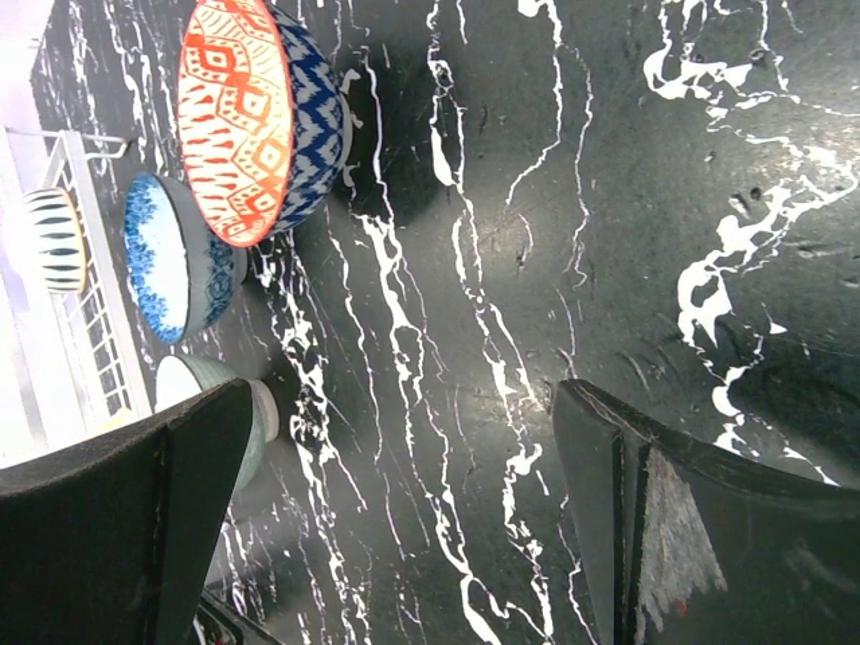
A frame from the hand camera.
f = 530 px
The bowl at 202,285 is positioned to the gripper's left.
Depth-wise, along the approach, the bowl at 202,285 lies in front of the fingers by 15.0 centimetres.
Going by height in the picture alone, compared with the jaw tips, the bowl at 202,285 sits higher.
